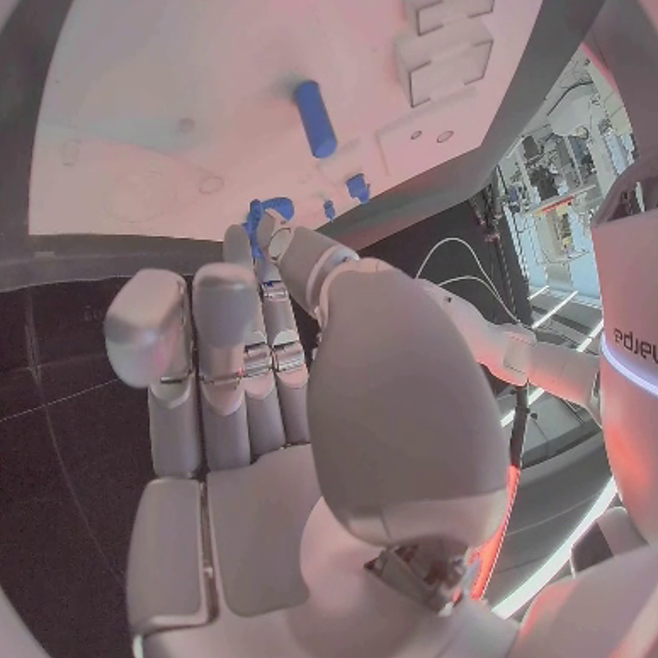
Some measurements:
| pixel (444, 84) camera distance | 12 cm |
| camera proximity pixel (182, 220) vs pixel (249, 58) | Pixel (249, 58) |
| depth to pixel (170, 124) | 10 cm |
| further back: pixel (172, 109) or pixel (179, 250) | Pixel (179, 250) |
